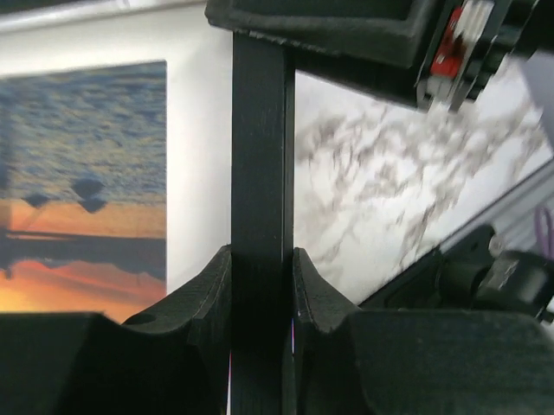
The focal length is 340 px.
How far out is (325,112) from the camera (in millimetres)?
402

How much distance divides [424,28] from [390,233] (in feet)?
1.19

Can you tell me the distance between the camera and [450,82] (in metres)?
0.11

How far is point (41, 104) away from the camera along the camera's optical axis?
32.3cm

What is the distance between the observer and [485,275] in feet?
1.29

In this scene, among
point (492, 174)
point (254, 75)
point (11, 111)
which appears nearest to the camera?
point (254, 75)

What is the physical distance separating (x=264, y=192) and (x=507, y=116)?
1.685ft

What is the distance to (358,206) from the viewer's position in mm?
420

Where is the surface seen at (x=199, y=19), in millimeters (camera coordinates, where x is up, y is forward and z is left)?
(203, 356, 85)

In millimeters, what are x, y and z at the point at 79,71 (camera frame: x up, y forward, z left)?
(137, 327, 196)

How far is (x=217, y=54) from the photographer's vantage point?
36.2cm

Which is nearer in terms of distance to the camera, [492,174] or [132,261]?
[132,261]

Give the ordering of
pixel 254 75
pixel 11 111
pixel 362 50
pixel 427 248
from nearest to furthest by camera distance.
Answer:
pixel 362 50 → pixel 254 75 → pixel 11 111 → pixel 427 248

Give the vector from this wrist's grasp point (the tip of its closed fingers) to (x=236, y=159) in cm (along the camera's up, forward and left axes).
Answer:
(3.9, -1.5, 1.0)

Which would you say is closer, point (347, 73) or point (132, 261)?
point (347, 73)

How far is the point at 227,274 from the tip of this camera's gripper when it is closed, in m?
0.04

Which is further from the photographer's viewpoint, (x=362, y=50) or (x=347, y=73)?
(x=347, y=73)

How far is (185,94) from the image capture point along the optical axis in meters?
0.35

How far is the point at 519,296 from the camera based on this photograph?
12.72 inches

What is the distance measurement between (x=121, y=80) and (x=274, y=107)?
274 millimetres

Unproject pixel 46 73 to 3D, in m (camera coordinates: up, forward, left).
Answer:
(0.133, 0.322, 0.224)

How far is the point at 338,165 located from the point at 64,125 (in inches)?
11.55

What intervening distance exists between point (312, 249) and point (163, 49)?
27.0cm

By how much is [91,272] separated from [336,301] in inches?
12.69

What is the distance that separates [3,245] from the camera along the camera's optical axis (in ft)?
1.06

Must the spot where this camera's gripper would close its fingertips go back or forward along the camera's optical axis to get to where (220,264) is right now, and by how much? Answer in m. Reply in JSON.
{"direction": "back", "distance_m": 0.028}

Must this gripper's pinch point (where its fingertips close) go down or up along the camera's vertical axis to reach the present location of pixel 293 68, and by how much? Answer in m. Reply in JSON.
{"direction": "up", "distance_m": 0.078}
